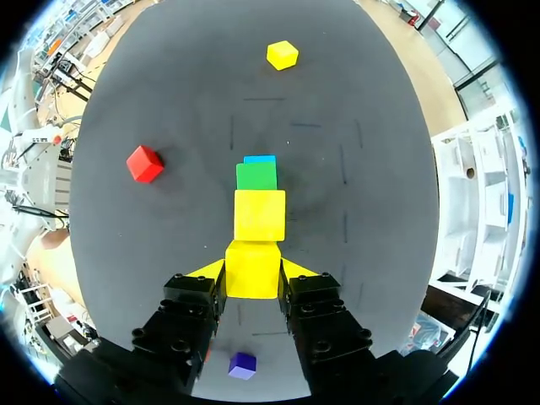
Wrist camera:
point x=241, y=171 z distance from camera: 13.5 cm.
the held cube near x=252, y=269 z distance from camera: 9.4 cm.
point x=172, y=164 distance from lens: 19.5 cm.
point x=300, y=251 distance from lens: 19.1 cm.
